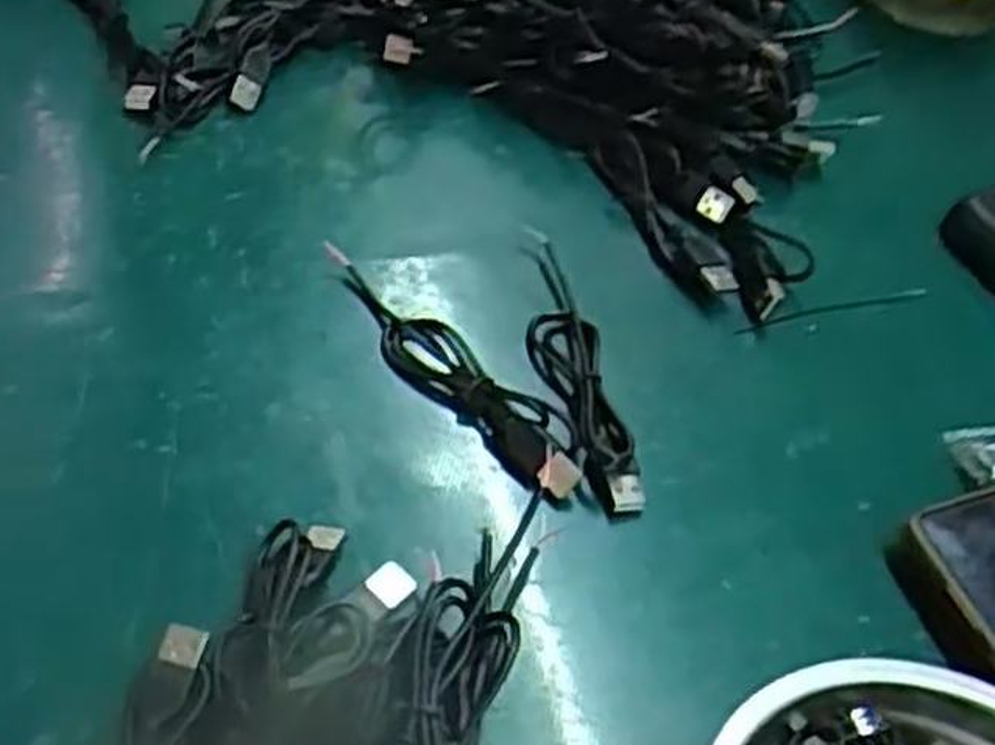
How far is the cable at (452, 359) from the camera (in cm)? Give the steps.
Edge pixels: (325, 248), (581, 476)
Actual span: about 12.8 cm
Span in pixels = sqrt((581 - 325)^2 + (476 - 248)^2) = 343 px
Focal length: about 1150 px
Distance = focal length * actual span / span in pixels = 1150 * 12.8 / 343 = 42.9 cm
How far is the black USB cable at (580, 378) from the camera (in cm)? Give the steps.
Edge pixels: (534, 244), (641, 514)
Actual span: about 11.0 cm
Span in pixels = sqrt((641 - 534)^2 + (514 - 244)^2) = 290 px
Distance = focal length * actual span / span in pixels = 1150 * 11.0 / 290 = 43.6 cm
